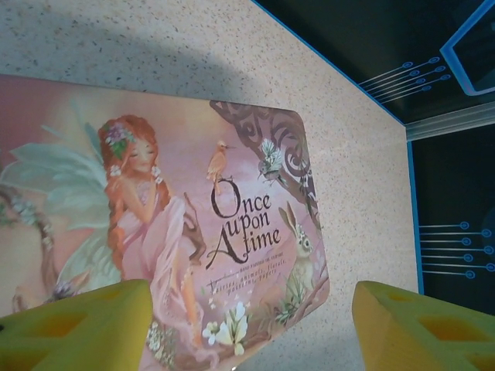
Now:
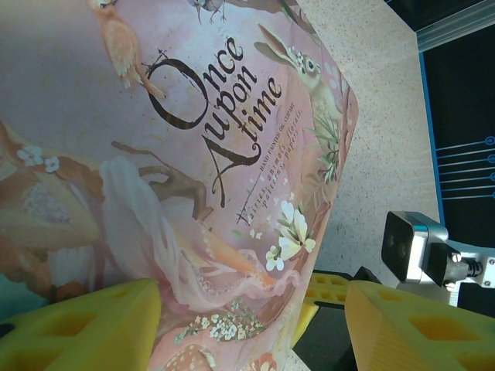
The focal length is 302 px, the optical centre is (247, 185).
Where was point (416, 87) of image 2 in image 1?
[403, 173]
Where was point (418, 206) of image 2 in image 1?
[397, 279]
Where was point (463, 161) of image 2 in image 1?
[442, 240]
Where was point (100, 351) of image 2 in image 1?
on the gripper
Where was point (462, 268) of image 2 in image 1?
hidden
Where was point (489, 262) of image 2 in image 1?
hidden
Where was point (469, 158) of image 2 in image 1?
[446, 237]
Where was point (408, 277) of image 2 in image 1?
hidden
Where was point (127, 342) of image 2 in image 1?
on the gripper
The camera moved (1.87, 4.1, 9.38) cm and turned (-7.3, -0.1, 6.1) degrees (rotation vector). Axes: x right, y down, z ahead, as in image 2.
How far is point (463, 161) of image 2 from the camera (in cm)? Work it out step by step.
In image 1: (442, 240)
Lens distortion: small
Without the rotation = (442, 240) rotated by (7.3, 0.1, -6.1) degrees = (443, 180)
Disparity in x = 443 − 463 = -20 px
Pixels from centre = 443 − 247 = 196 px
Depth = (focal length × move right − pixels from centre × move ahead) / disparity = (302 × 1.87 − 196 × 9.38) / (-20) = (564.74 − 1838.48) / (-20) = -1273.74 / (-20) = 63.7 cm
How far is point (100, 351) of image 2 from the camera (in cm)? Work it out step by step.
In image 1: it moves with the camera, so can't triangulate
Estimated depth ≈ 5.9 cm
